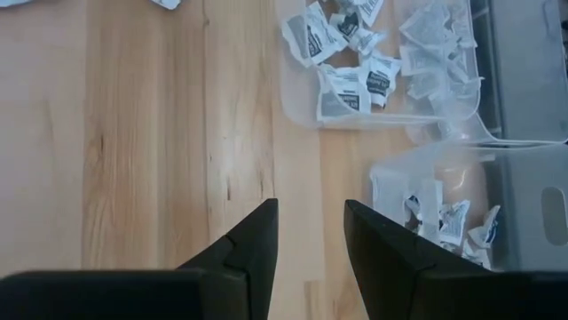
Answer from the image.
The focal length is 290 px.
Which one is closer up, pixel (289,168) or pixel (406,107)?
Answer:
Pixel (289,168)
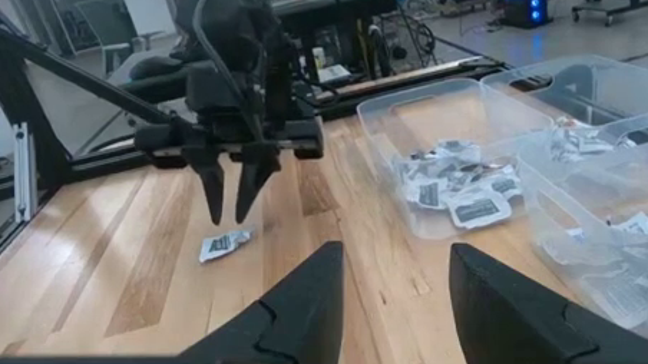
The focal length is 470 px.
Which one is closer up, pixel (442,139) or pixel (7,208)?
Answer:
Pixel (442,139)
